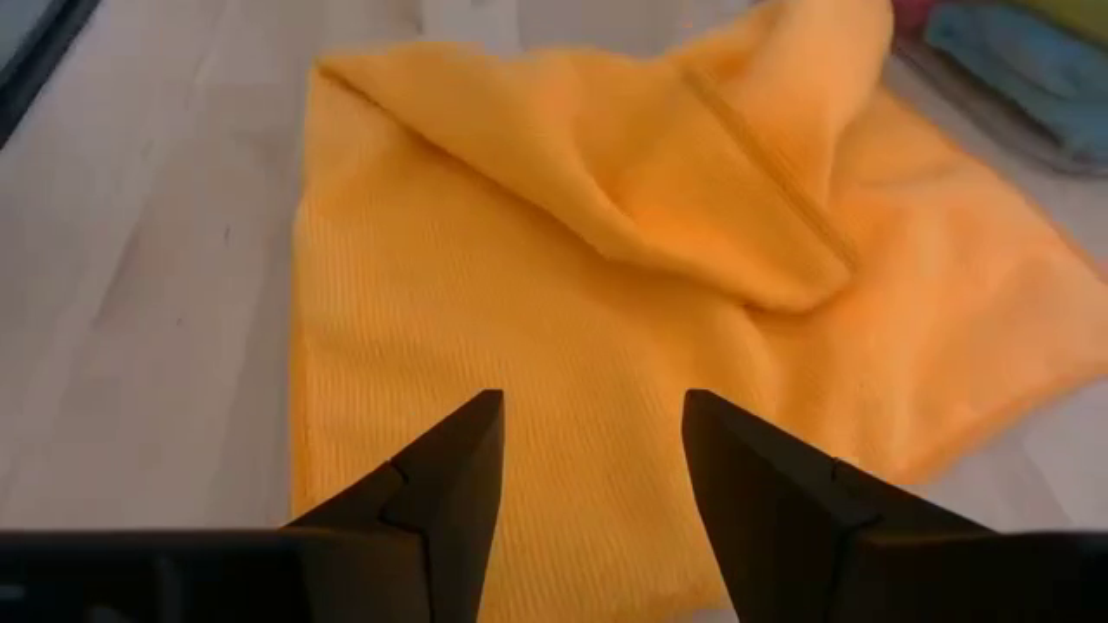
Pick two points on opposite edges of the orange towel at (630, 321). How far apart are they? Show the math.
True size ~ 27.4 cm
Edges: (292, 360), (1092, 268)
Size in pixels = sqrt((1092 - 292)**2 + (360 - 268)**2) = 805 px
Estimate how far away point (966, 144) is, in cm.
24.6
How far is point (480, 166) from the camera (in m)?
0.198
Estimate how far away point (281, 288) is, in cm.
18.0
